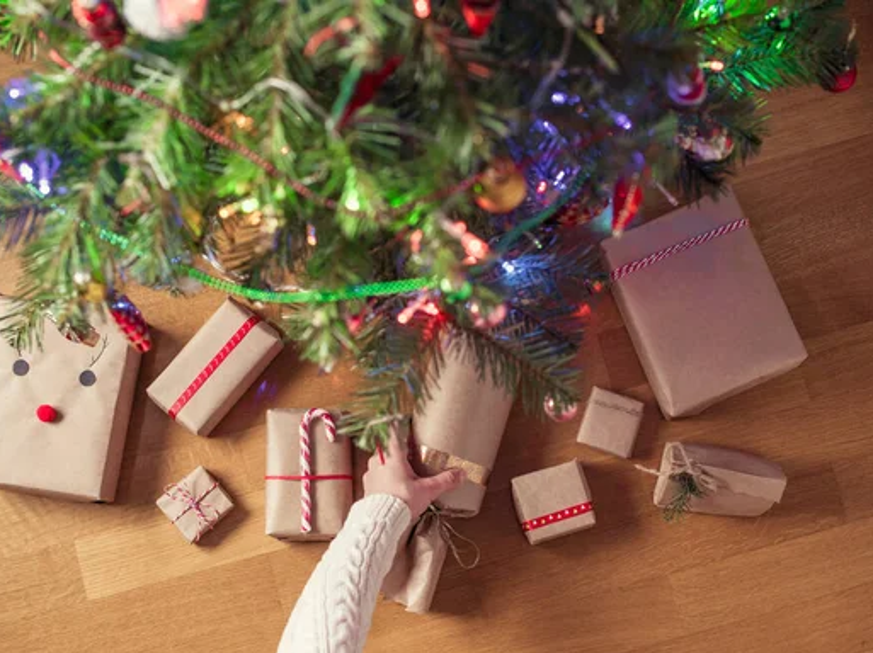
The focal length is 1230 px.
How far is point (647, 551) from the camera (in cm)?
191.0
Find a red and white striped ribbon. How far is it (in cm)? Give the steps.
Position in the image: (676, 249)
Edges: (610, 276), (746, 220)
Size in pixels = √((746 - 610)² + (276 - 220)²) = 147 px
Physical size ≈ 22.0 cm
Depth = focal length · physical size / size in pixels = 1230 · 22.0 / 147 = 184.1 cm
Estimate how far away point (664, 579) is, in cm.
190.8
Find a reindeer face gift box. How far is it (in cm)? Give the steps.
Position in the image: (55, 414)
Edges: (14, 488), (108, 322)
Size in pixels = √((108 - 14)² + (488 - 322)²) = 191 px
Physical size ≈ 29.0 cm
Depth = focal length · physical size / size in pixels = 1230 · 29.0 / 191 = 186.8 cm
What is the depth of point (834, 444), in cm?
192.7
